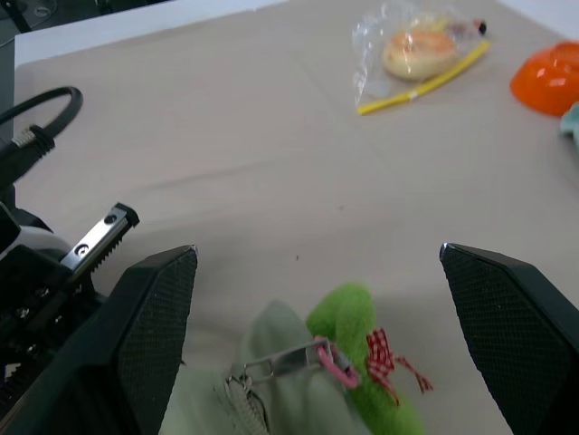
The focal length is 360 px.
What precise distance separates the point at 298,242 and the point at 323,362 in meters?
0.179

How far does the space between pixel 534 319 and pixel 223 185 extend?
0.340m

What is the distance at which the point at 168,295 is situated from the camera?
0.261ft

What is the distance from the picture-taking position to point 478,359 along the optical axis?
0.085 m

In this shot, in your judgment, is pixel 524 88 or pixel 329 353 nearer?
pixel 329 353

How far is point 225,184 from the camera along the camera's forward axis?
1.260 ft

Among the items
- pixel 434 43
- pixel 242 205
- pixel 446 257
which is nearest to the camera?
pixel 446 257

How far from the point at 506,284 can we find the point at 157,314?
72mm

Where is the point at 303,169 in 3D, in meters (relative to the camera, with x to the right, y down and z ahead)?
(0.021, -0.052, 0.394)

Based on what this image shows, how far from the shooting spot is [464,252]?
0.301 feet

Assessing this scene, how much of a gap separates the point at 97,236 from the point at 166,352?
142mm

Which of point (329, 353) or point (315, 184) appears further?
point (315, 184)

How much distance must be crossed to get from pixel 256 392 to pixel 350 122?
0.342 meters

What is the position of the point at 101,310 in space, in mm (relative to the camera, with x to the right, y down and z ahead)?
(-33, 17, 65)

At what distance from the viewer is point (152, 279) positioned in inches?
2.85

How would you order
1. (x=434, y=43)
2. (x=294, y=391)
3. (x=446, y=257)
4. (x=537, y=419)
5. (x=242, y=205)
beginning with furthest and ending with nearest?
(x=434, y=43) > (x=242, y=205) > (x=294, y=391) > (x=446, y=257) > (x=537, y=419)

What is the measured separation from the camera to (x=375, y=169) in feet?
1.281

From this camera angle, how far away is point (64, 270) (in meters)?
0.183

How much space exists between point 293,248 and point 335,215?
0.056 meters

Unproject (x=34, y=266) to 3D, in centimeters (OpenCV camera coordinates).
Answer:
(-12.4, 2.5, 17.6)

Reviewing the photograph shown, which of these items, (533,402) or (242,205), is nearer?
(533,402)

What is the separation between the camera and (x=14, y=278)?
171mm

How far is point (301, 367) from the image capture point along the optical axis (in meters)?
0.168
